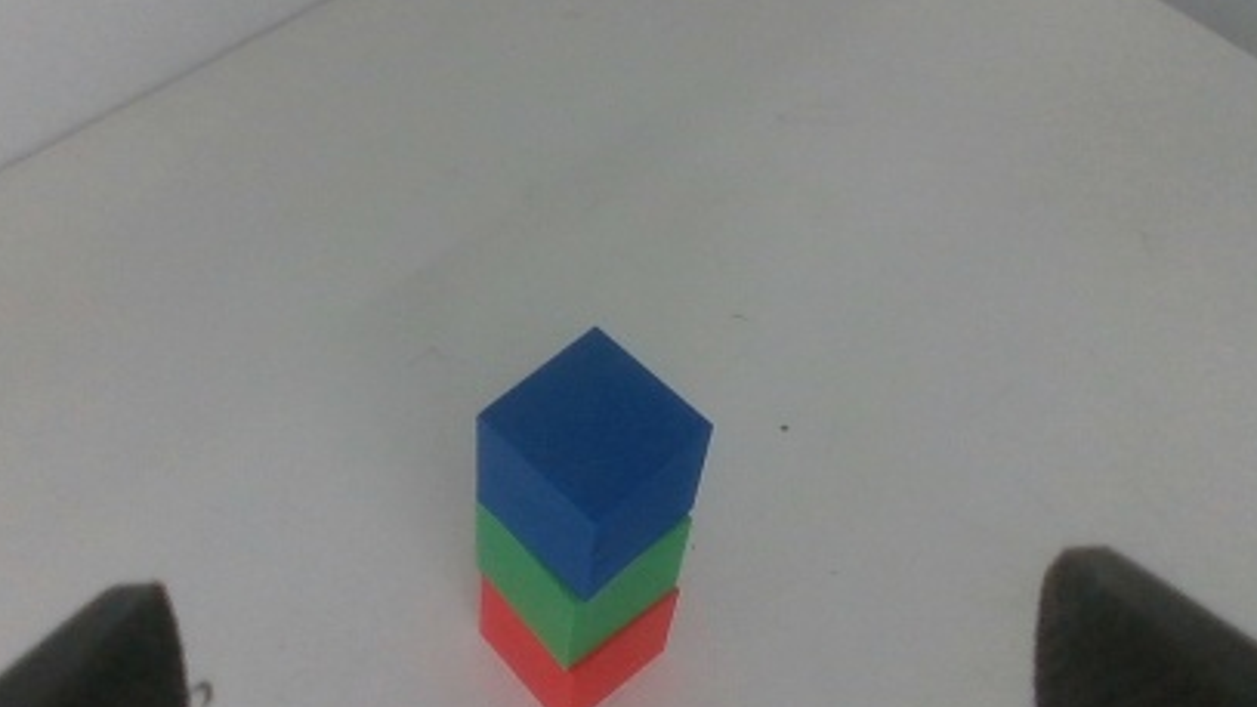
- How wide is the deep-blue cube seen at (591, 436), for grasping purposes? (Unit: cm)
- Somewhere near 6.5 cm.
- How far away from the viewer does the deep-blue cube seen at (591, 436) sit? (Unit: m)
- It's about 0.387 m away.
